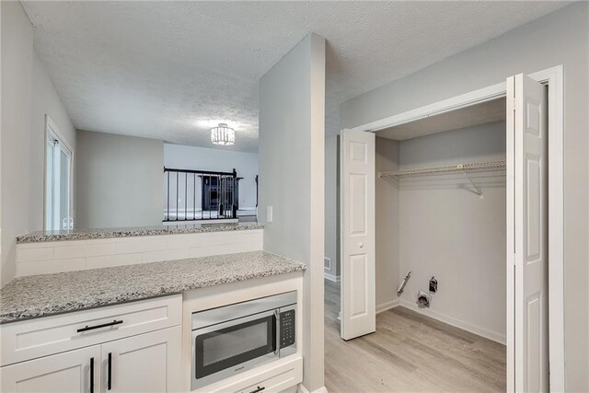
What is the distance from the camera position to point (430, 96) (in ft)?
7.50

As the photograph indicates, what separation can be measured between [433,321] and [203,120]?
156 inches

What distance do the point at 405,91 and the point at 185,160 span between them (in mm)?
6706

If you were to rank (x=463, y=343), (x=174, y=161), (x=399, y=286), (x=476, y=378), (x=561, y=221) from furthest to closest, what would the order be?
(x=174, y=161), (x=399, y=286), (x=463, y=343), (x=476, y=378), (x=561, y=221)

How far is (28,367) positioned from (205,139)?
14.6ft

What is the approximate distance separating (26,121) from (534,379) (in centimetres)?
342

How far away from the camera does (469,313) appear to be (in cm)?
293

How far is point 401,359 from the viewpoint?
7.84 feet

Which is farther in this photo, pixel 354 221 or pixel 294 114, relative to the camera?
pixel 354 221

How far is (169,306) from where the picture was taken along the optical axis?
1478 mm

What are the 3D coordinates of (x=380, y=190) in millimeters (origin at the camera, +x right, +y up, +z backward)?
(1085, 81, -3451)

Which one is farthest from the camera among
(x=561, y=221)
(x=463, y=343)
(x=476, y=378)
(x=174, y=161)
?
(x=174, y=161)

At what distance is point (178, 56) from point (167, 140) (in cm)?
343

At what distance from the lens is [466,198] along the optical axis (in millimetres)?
2988

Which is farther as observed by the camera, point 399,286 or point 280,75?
point 399,286

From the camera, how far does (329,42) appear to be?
6.58ft

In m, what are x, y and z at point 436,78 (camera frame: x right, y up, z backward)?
(1.17, 0.97, -2.25)

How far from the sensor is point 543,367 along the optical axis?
1.63 m

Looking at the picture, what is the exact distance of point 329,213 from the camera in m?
4.82

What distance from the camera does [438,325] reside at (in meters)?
3.04

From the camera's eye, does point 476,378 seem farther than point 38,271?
Yes

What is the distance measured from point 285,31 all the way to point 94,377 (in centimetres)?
223

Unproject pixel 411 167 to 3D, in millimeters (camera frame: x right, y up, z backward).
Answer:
(1500, 376, -3498)
